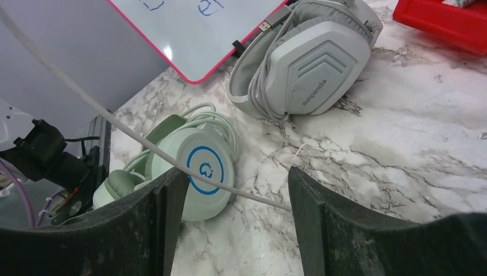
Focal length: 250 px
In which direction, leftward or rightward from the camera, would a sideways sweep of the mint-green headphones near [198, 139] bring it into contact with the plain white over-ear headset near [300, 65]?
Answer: Rightward
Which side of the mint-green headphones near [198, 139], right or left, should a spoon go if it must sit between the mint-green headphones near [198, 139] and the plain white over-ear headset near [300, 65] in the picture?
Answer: Right
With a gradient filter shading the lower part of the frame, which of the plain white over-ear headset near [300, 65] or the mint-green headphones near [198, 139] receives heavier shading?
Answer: The mint-green headphones
